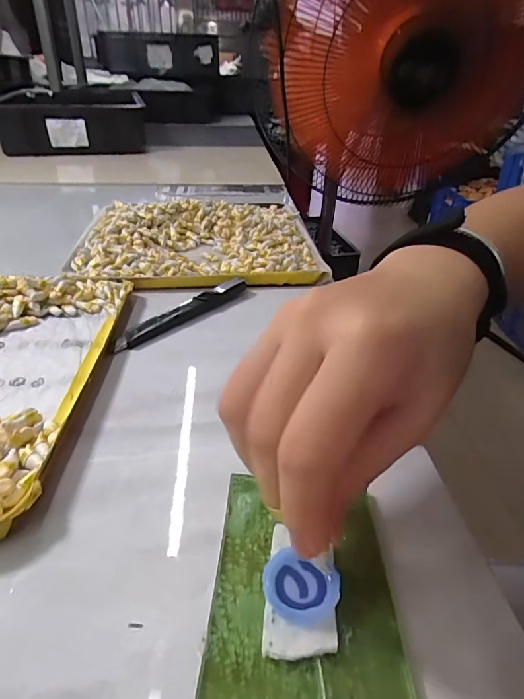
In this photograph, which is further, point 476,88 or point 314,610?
point 476,88

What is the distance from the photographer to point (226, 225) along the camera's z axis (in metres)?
0.48

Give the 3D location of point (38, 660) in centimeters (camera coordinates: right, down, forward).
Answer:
(-7.4, 10.3, 14.2)

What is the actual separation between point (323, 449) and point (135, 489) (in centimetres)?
11.8

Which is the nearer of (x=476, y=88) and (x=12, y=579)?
(x=12, y=579)

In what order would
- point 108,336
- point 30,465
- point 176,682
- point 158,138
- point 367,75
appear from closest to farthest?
1. point 176,682
2. point 30,465
3. point 108,336
4. point 367,75
5. point 158,138

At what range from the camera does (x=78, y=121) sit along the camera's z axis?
2.656 ft

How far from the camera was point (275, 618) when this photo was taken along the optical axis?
0.15 meters

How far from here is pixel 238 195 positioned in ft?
2.18

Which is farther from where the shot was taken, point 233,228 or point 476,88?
point 476,88

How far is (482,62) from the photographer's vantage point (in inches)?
35.26

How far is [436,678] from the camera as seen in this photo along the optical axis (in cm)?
14.0

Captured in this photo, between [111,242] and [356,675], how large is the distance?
38.0 centimetres

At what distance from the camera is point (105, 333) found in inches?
12.09

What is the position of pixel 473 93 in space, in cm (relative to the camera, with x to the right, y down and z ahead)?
(46.6, -56.5, 95.3)

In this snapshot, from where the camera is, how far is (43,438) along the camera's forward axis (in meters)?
0.22

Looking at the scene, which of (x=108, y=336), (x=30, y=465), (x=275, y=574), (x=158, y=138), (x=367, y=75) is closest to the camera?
(x=275, y=574)

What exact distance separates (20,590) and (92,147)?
88.9 centimetres

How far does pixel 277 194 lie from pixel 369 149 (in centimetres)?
16.9

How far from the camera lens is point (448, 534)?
19.1 centimetres

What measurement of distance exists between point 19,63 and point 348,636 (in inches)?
70.83

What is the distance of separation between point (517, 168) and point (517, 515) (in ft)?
4.60

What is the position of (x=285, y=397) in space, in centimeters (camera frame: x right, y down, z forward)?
(0.8, 1.5, 13.7)
